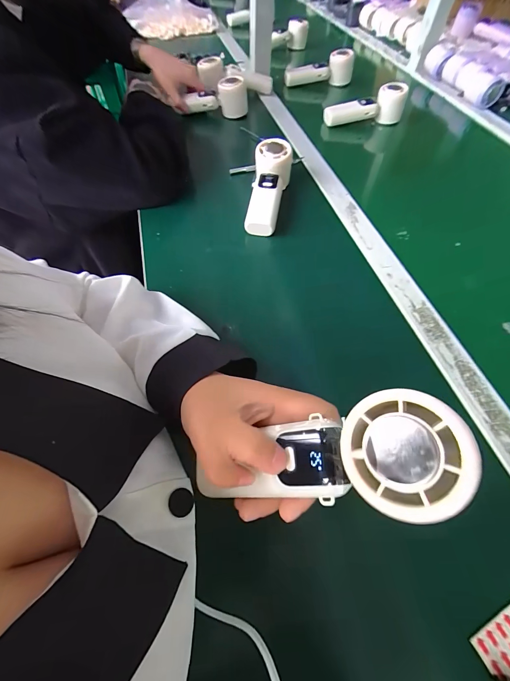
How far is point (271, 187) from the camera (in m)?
0.422
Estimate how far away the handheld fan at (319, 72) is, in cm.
72.2
